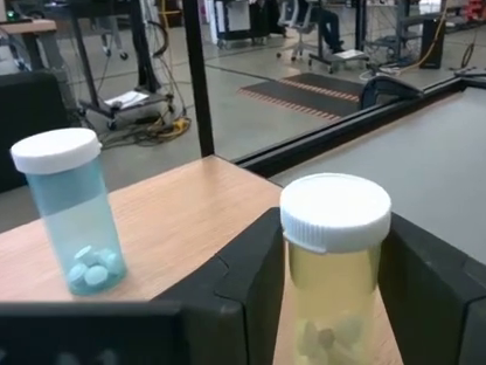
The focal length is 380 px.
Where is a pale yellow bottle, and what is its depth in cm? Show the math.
Pixel: (334, 205)
Endpoints: (290, 269), (377, 269)
Apparent size = 377 - 290 = 87 px
Actual size ≈ 2.2 cm
Depth = focal length × actual size / apparent size = 380 × 2.2 / 87 = 9.6 cm
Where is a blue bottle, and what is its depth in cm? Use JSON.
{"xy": [56, 155], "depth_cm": 12.6}
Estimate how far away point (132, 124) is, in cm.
282.3
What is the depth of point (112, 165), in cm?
226.5
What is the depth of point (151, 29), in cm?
302.3
